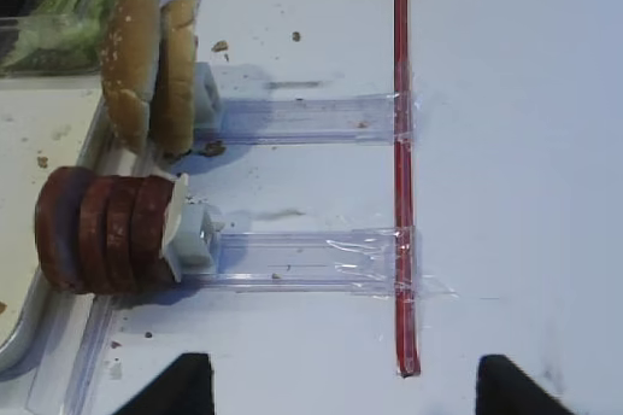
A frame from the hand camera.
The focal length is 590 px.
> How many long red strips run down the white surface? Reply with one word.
One
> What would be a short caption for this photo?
Burger ingredients lined up on a white surface
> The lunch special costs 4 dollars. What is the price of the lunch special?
The lunch special costs 4 dollars.
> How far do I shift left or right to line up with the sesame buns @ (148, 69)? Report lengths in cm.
9.9 cm to the left.
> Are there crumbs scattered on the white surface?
Yes, there are crumbs.
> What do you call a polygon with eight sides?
An octagon
